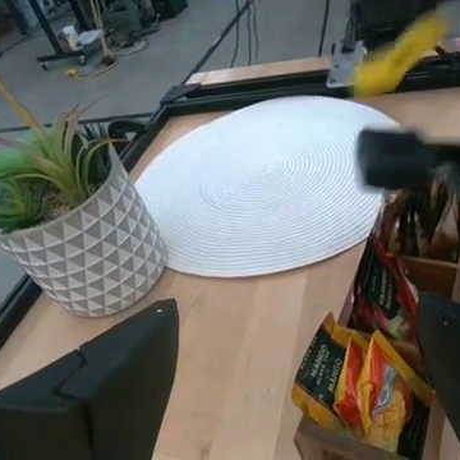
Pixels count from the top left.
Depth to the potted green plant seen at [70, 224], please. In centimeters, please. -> 34.2 cm
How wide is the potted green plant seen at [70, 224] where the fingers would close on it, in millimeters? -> 119 mm
